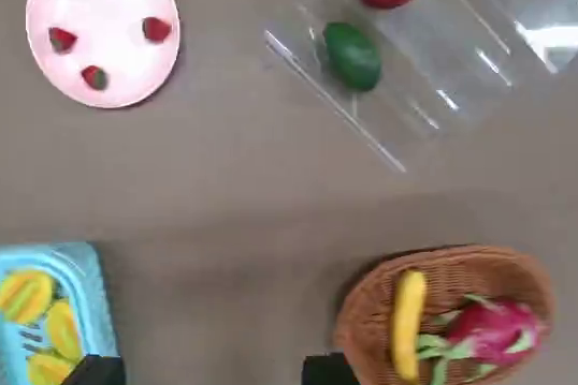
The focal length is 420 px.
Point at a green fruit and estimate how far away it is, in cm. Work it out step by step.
Position in the image: (351, 53)
Opposite edges: (347, 24), (360, 90)
Span in pixels = √((360 − 347)² + (90 − 24)²) = 67 px
Real span ≈ 8.3 cm
Depth = focal length × real span ÷ span in pixels = 420 × 8.3 ÷ 67 = 52.0 cm
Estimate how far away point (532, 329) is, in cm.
60.6
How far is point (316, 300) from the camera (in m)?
0.684
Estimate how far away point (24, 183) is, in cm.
60.5
